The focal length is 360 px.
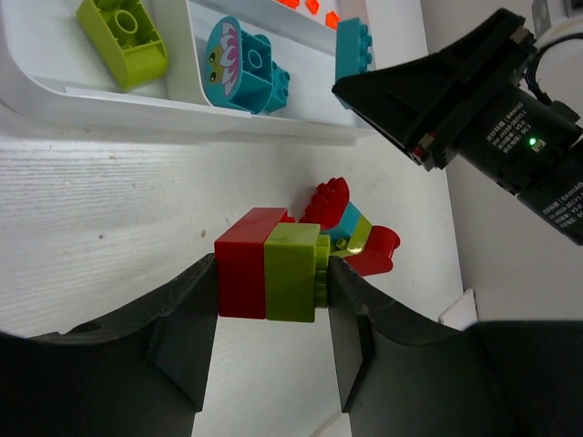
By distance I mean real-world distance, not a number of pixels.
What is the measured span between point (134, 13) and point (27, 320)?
0.184 m

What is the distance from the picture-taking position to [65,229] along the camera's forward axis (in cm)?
19.3

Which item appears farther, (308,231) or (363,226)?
(363,226)

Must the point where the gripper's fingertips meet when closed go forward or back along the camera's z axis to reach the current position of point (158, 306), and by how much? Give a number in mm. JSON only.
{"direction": "back", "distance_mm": 60}

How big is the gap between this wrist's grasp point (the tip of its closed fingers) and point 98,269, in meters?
0.120

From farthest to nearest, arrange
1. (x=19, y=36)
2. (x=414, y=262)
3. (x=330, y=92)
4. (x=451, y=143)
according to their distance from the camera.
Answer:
(x=414, y=262)
(x=330, y=92)
(x=451, y=143)
(x=19, y=36)

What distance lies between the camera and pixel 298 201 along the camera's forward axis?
1.124 ft

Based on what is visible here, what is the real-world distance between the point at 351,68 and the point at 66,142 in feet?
0.679

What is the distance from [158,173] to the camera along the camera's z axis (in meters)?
0.237

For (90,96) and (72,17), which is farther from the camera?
(72,17)

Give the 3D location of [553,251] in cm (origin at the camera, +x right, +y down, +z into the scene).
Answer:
(46.2, 5.0, 62.6)

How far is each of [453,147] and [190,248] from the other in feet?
0.649

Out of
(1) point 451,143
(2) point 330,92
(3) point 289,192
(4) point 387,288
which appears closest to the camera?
(1) point 451,143

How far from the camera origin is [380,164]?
1.573 ft

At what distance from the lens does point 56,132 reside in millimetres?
194

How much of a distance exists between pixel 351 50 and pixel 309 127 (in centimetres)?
7.0

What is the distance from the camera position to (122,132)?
221 millimetres

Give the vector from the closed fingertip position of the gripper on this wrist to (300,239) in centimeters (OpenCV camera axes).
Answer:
(0.8, -1.0, -1.2)

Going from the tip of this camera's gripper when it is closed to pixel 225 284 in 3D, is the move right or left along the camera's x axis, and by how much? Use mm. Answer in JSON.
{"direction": "left", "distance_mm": 20}

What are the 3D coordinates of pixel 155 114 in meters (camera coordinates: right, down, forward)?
(-0.081, -0.064, 0.207)

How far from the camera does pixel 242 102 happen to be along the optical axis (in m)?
0.267

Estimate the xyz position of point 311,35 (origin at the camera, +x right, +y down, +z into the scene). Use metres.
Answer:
(0.019, -0.189, 0.355)

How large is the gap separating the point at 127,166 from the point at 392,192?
0.367m

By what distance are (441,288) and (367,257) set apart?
32.2cm

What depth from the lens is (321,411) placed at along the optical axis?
0.338 m

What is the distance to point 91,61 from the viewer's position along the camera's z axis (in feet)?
0.687

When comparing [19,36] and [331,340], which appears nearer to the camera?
[19,36]
